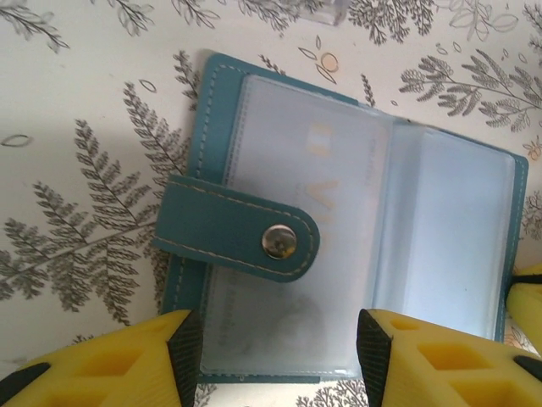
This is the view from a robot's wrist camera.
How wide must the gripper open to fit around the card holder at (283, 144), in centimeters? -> 11
